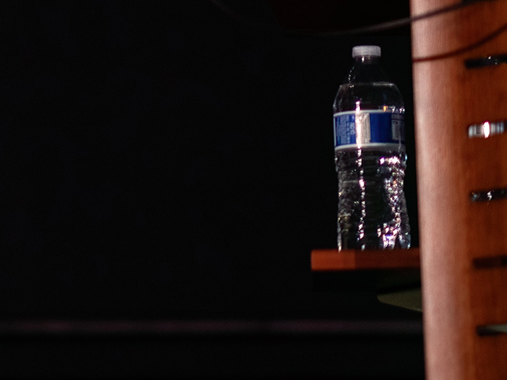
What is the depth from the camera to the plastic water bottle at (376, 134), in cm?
599.8
